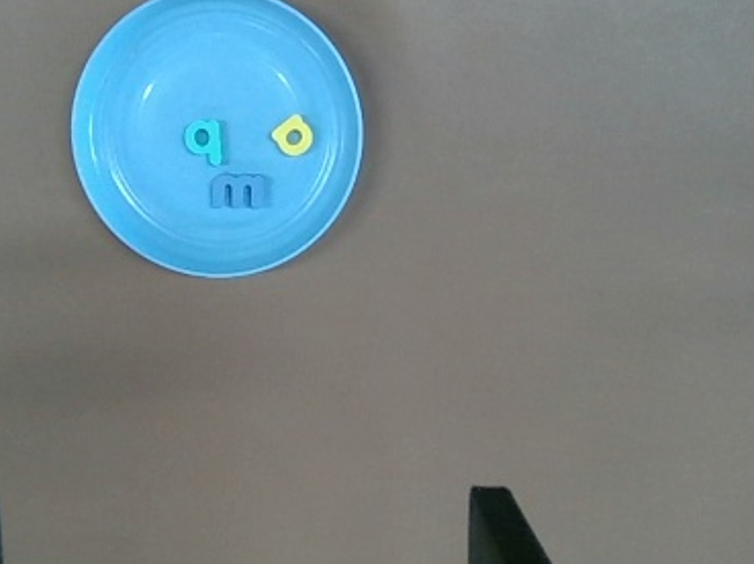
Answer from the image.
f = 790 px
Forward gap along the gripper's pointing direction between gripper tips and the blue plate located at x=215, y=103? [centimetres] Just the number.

39.9

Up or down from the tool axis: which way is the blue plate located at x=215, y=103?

up

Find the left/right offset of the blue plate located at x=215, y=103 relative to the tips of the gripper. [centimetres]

left by 4.1

